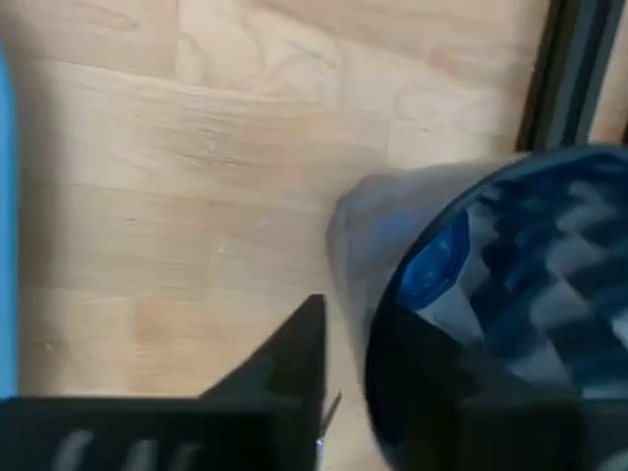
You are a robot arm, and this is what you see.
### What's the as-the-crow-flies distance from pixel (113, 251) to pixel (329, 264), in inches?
3.8

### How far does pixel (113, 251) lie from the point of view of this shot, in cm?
18.0

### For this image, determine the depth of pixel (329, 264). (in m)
0.197

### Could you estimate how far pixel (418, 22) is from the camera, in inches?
7.1

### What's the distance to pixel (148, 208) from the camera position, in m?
0.179

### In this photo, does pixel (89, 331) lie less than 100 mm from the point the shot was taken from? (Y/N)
N

